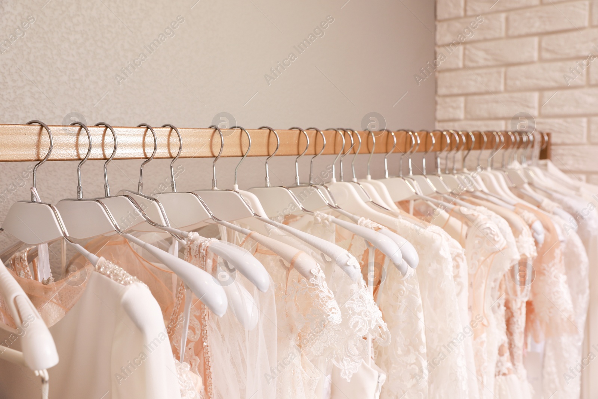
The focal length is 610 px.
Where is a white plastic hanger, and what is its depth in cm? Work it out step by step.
Position in the image: (110, 226)
Edges: (77, 195), (227, 305)
Span in the image = √((227 - 77)² + (305 - 195)²) = 186 px
True span ≈ 19.6 cm
Depth = focal length × true span / span in the image = 610 × 19.6 / 186 = 64.3 cm
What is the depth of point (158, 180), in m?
1.192
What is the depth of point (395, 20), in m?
1.811
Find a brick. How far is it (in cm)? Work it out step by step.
Position in the image: (543, 76)
Edges: (505, 77), (586, 73)
Span in the image = √((586 - 505)² + (77 - 73)²) = 81 px
True span ≈ 23.2 cm
Depth = focal length × true span / span in the image = 610 × 23.2 / 81 = 174.7 cm
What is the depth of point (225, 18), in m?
1.284
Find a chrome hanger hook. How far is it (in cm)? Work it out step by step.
Position in the image: (45, 157)
Edges: (34, 201), (45, 123)
Span in the image = √((45 - 34)² + (201 - 123)²) = 79 px
True span ≈ 8.3 cm
Depth = focal length × true span / span in the image = 610 × 8.3 / 79 = 64.1 cm
